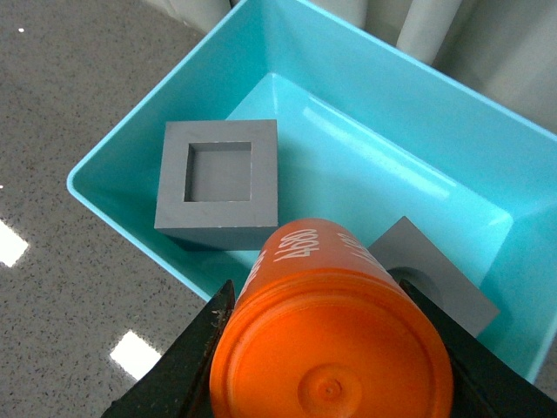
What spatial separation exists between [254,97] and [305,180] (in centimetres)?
11.1

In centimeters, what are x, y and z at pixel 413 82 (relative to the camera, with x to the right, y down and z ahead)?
(10.9, -10.6, 27.8)

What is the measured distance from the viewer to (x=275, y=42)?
34.0 centimetres

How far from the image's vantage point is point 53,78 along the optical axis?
1.282ft

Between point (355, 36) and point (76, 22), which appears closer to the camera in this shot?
point (355, 36)

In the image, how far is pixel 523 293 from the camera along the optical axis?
0.249 metres

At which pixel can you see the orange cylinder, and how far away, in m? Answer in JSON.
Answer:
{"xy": [330, 340], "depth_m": 0.064}

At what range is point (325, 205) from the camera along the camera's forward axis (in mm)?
335

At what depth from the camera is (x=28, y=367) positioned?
297 millimetres

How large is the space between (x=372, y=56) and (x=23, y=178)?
14.12 inches

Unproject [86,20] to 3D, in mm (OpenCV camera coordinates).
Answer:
(-234, -234, 416)

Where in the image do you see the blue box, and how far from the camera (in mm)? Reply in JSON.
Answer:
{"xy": [131, 218], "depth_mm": 269}

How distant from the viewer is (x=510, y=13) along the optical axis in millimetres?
237

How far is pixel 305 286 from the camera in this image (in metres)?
0.065

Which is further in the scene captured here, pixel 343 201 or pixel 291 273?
pixel 343 201

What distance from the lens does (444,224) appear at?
12.91 inches

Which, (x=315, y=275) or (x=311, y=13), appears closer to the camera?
(x=315, y=275)

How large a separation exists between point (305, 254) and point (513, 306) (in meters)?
0.242

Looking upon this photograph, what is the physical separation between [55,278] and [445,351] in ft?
1.156
